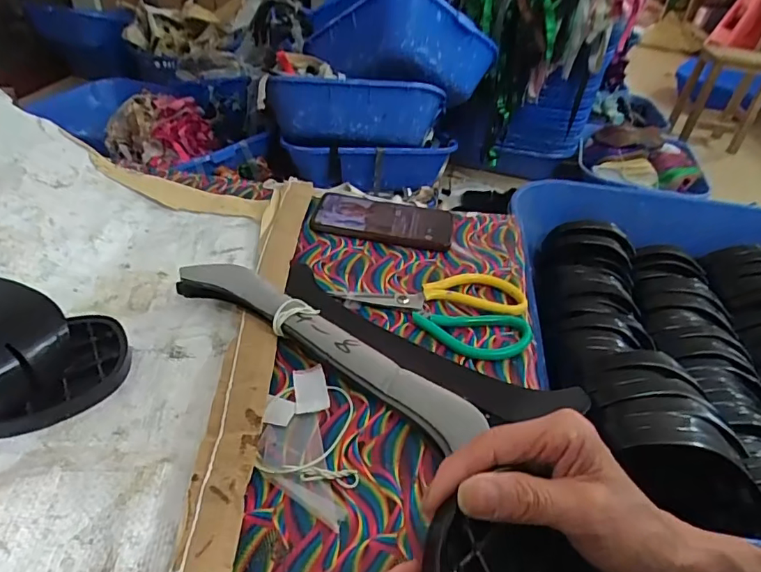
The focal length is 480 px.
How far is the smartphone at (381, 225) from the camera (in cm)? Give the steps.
Edges: (313, 210), (452, 233)
Physical span parallel to the image plane ~ 16.6 cm
Apparent span = sqrt((452 - 313)**2 + (233 - 210)**2) = 141 px
Distance from the camera = focal length * physical span / apparent span = 480 * 16.6 / 141 = 56.5 cm
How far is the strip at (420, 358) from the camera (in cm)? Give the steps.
Edges: (287, 276), (586, 412)
Physical span parallel to the image plane ~ 28.7 cm
Apparent span = sqrt((586 - 287)**2 + (412 - 276)**2) = 328 px
Distance from the camera = focal length * physical span / apparent span = 480 * 28.7 / 328 = 42.0 cm
